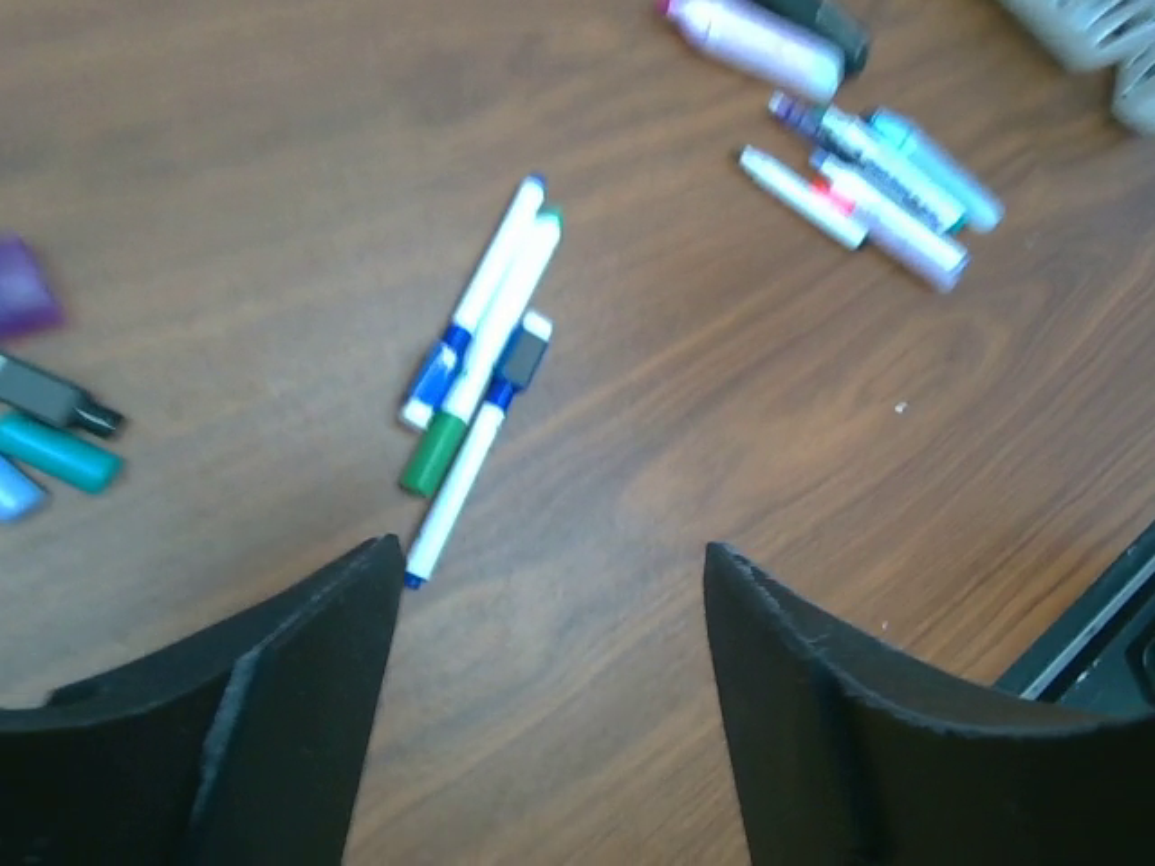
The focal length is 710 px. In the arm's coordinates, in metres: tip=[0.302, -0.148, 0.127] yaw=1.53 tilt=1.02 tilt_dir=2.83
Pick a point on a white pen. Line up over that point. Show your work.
White pen: pixel (527, 347)
Going straight down, the gripper lands at: (437, 541)
Offset right in the picture ~ 0.032 m
Offset up in the picture ~ 0.072 m
Picture right, in the arm's axes = (cos(yaw), sin(yaw)) = (cos(1.53), sin(1.53)) = (0.041, 0.999)
Picture up, in the arm's axes = (-sin(yaw), cos(yaw)) = (-0.999, 0.041)
Move = offset right * picture right + offset up * picture up = 0.032 * (0.041, 0.999) + 0.072 * (-0.999, 0.041) = (-0.071, 0.035) m
Goal = tip + move = (0.302, -0.148) + (-0.071, 0.035) = (0.231, -0.113) m
Distance to move = sqrt((-0.071)**2 + 0.035**2) = 0.079 m
Lined up before moving (within 0.02 m)? 0.079 >= 0.02, so no
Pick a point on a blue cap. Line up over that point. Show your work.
Blue cap: pixel (22, 495)
Going straight down, the gripper lands at: (437, 541)
Offset right in the picture ~ -0.120 m
Offset up in the picture ~ 0.014 m
Picture right, in the arm's axes = (cos(yaw), sin(yaw)) = (cos(1.53), sin(1.53)) = (0.041, 0.999)
Picture up, in the arm's axes = (-sin(yaw), cos(yaw)) = (-0.999, 0.041)
Move = offset right * picture right + offset up * picture up = -0.120 * (0.041, 0.999) + 0.014 * (-0.999, 0.041) = (-0.019, -0.119) m
Goal = tip + move = (0.302, -0.148) + (-0.019, -0.119) = (0.283, -0.267) m
Distance to move = sqrt((-0.019)**2 + (-0.119)**2) = 0.121 m
Lined up before moving (within 0.02 m)? 0.121 >= 0.02, so no
